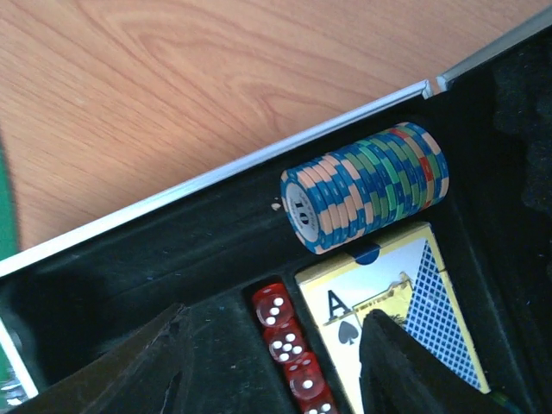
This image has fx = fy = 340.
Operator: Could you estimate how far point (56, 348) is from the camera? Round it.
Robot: It's roughly 14 cm from the lens.
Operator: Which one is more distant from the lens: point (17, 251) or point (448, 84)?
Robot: That's point (17, 251).
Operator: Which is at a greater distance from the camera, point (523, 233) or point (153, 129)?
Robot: That would be point (153, 129).
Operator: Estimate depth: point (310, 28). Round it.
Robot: Approximately 17 cm.
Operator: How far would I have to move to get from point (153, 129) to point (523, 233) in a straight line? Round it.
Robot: 17 cm
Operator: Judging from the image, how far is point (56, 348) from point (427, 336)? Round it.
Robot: roughly 16 cm
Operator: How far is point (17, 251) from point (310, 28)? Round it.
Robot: Somewhere around 18 cm.
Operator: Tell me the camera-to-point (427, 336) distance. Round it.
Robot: Approximately 15 cm.
